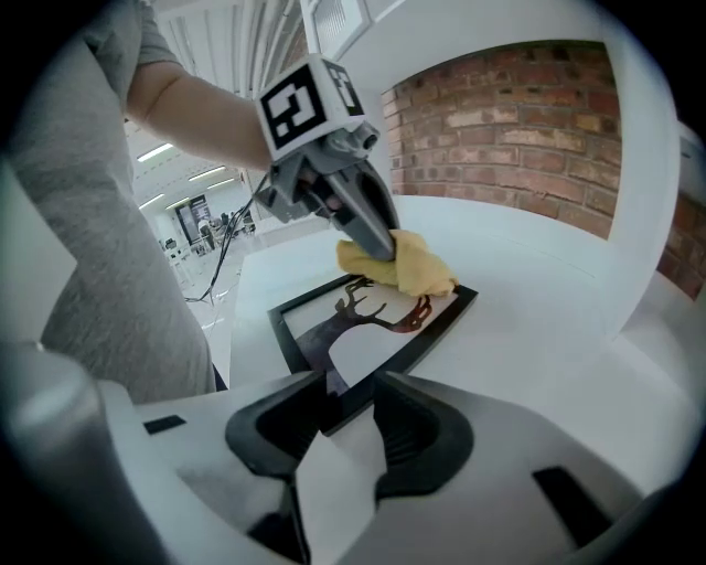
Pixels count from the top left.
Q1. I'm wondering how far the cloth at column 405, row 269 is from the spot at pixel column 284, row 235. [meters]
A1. Straight line: 1.05m.

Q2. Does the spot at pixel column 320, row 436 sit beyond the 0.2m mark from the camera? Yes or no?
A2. no

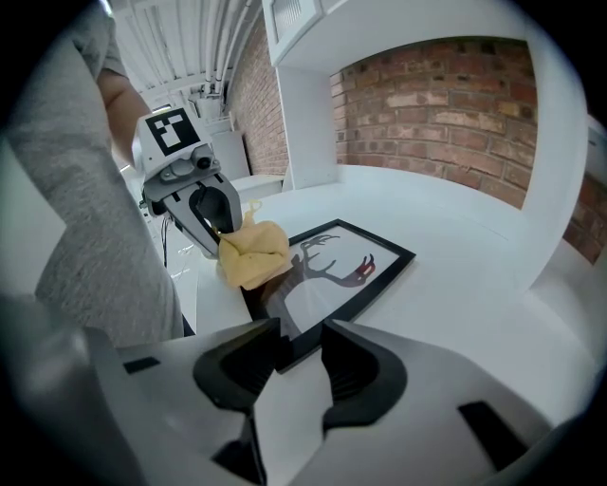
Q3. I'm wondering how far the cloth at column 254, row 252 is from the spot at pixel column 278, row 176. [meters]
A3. Straight line: 1.33m.

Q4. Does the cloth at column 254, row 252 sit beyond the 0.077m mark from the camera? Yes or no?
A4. yes

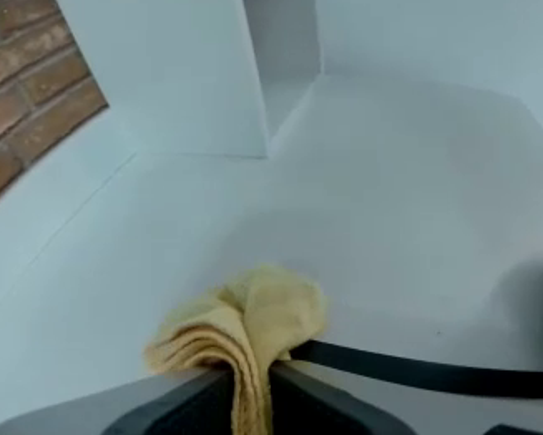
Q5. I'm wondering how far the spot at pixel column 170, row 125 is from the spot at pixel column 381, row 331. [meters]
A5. Straight line: 0.31m.

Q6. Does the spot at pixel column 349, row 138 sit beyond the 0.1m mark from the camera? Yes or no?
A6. yes

